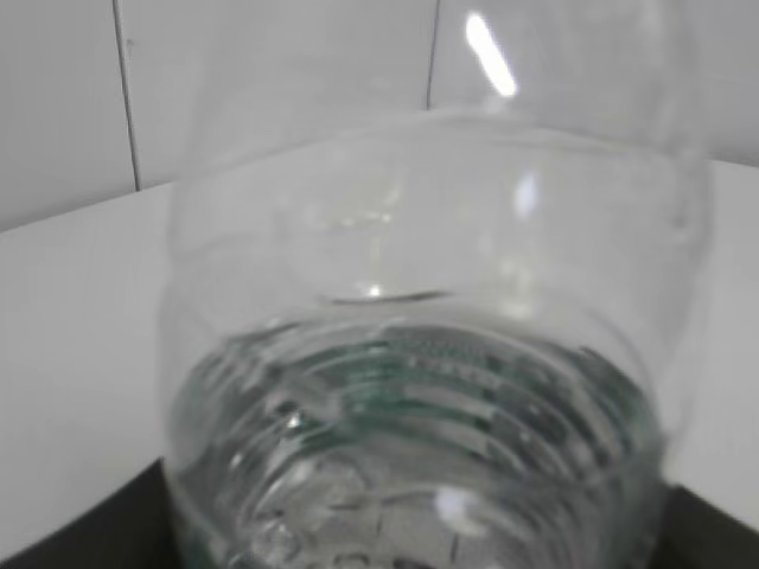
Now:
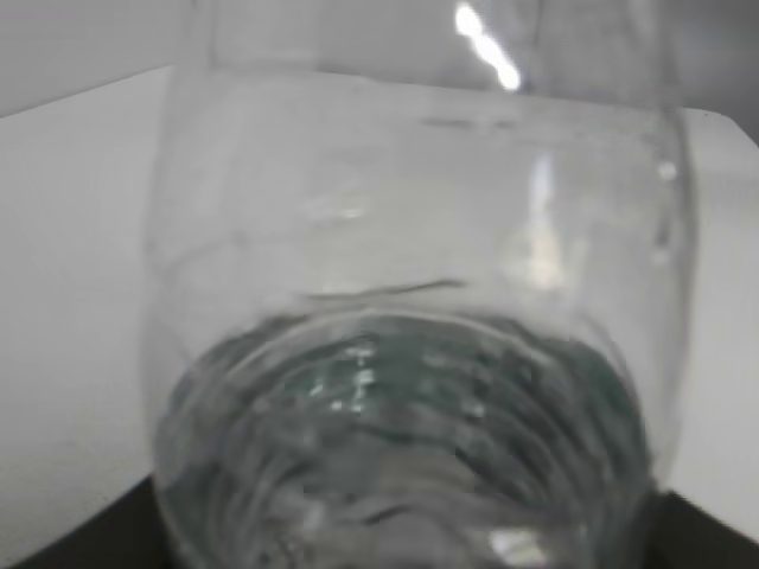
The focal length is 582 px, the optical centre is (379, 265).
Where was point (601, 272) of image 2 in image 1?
out of view
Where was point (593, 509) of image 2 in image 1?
on the gripper
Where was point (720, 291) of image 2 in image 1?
out of view
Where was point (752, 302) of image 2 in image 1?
out of view
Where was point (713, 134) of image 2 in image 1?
out of view
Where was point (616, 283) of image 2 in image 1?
out of view
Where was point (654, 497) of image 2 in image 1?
on the gripper
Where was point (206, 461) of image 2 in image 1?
on the gripper
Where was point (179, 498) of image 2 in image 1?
on the gripper
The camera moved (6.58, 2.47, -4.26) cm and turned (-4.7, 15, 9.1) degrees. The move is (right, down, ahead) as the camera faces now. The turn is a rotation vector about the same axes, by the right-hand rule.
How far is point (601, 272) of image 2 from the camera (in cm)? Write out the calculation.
Same point in image 1: out of view, so can't triangulate
Depth by eye ≈ 32.5 cm
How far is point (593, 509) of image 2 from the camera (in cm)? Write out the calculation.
Same point in image 1: it moves with the camera, so can't triangulate
Depth by eye ≈ 8.5 cm
